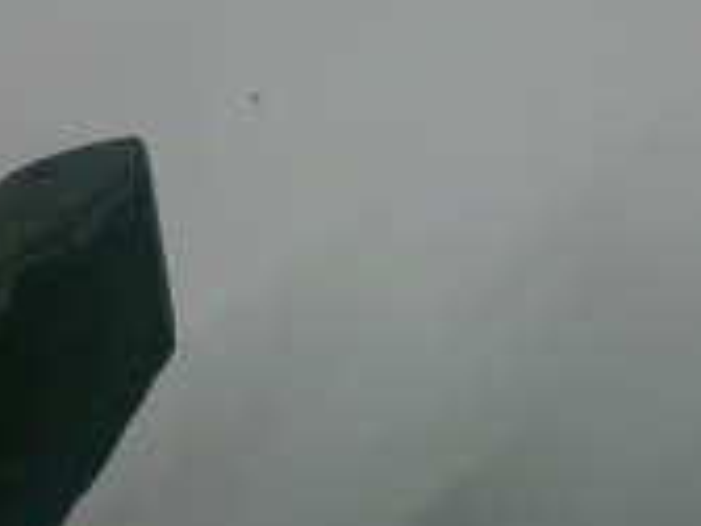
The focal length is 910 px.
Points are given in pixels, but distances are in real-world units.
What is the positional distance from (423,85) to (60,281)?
10.6 cm

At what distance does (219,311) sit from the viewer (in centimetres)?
15.4

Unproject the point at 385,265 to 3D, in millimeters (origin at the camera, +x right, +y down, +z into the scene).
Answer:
(6, 0, 151)

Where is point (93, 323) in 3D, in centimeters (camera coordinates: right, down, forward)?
(-2.2, 0.5, 8.5)

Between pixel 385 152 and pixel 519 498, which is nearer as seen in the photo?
pixel 519 498

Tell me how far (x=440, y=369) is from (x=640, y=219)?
0.136 feet

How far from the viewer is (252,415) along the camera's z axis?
14.1 cm

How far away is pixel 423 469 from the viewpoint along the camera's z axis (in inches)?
5.09

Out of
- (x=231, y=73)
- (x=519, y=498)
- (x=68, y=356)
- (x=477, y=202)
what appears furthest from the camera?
(x=231, y=73)

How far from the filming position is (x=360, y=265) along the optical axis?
0.499ft

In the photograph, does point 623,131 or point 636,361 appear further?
point 623,131

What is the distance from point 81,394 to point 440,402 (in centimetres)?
6.3

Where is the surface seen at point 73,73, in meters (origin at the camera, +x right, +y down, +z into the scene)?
(-0.056, -0.040, 0.198)

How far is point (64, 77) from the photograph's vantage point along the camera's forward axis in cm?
19.8

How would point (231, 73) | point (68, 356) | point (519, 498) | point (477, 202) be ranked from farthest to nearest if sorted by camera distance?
point (231, 73) > point (477, 202) > point (519, 498) > point (68, 356)

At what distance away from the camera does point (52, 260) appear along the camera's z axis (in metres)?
0.079

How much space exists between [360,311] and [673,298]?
0.049 meters

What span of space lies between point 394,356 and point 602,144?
0.053 m

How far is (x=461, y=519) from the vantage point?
0.124m

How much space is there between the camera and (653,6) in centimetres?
17.1

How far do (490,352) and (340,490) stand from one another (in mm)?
29

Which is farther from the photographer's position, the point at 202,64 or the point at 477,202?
the point at 202,64

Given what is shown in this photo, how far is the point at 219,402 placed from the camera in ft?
0.472
